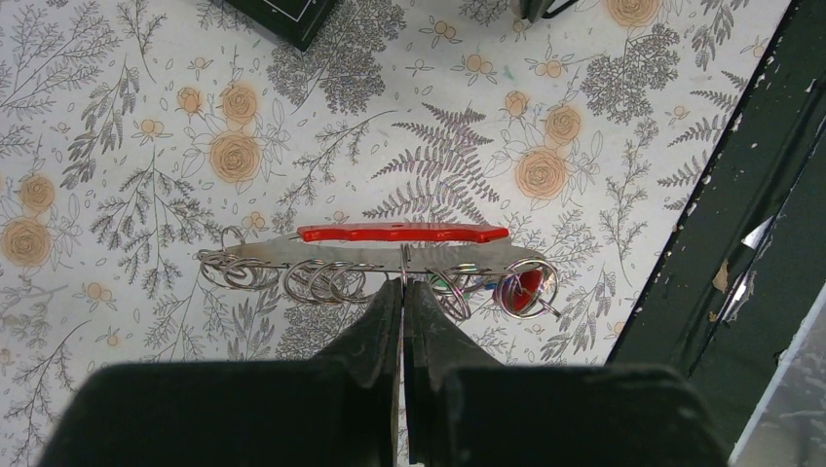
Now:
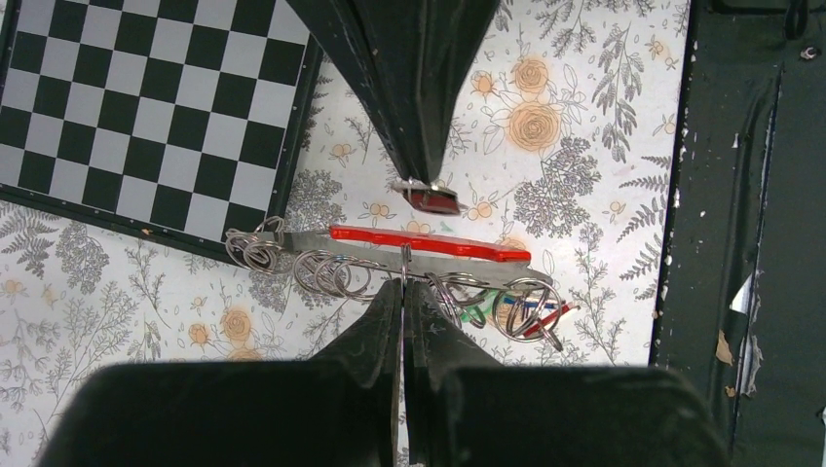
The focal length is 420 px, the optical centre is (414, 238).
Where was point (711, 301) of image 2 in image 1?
[729, 229]
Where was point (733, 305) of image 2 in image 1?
[746, 240]
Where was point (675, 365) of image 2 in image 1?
[675, 280]
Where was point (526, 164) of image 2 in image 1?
[611, 37]
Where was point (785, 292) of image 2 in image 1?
[794, 240]
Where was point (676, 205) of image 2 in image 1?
[734, 129]
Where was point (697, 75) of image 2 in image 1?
[804, 7]
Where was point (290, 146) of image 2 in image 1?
out of view
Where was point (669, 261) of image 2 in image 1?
[707, 180]
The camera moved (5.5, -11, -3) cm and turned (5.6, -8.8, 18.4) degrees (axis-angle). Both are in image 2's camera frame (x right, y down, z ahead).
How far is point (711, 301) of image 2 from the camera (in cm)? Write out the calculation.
Match in image 1: (729, 229)
Lens distortion: small
Corrected for the turn = (729, 229) rotated by (-5.6, 8.8, -18.4) degrees = (823, 148)
Shift in y = 148 - 301 = -153 px
Pixels from centre = 148 - 238 = -90 px
Depth = (focal length * move down - pixels from centre * move ahead) / shift = (420 * (-11) - (-90) * (-3)) / (-153) = (-4620 - 270) / (-153) = -4890 / (-153) = 32.0 cm
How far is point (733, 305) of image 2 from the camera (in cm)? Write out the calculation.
Match in image 1: (746, 240)
Lens distortion: small
Corrected for the turn = (746, 240) rotated by (-5.6, 8.8, -18.4) degrees = (849, 153)
Shift in y = 153 - 305 = -152 px
Pixels from centre = 153 - 238 = -85 px
Depth = (focal length * move down - pixels from centre * move ahead) / shift = (420 * (-11) - (-85) * (-3)) / (-152) = (-4620 - 255) / (-152) = -4875 / (-152) = 32.1 cm
